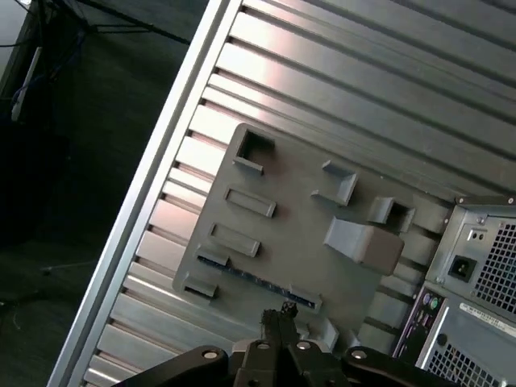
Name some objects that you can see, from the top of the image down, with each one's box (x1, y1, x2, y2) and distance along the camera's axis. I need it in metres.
gray plastic board: [173, 124, 429, 334]; 0.360 m
gray plastic block: [233, 131, 274, 176]; 0.356 m
gray plastic block: [310, 160, 358, 206]; 0.333 m
gray plastic block: [225, 186, 276, 218]; 0.352 m
gray plastic block: [368, 197, 415, 232]; 0.343 m
gray plastic block: [324, 218, 404, 276]; 0.222 m
gray plastic block: [209, 223, 260, 257]; 0.352 m
gray plastic block: [197, 246, 229, 266]; 0.338 m
gray plastic block: [182, 273, 218, 305]; 0.337 m
gray plastic block: [289, 285, 322, 312]; 0.336 m
gray plastic block: [320, 318, 339, 351]; 0.333 m
gray plastic block: [294, 320, 310, 339]; 0.339 m
gray plastic block: [340, 329, 362, 350]; 0.339 m

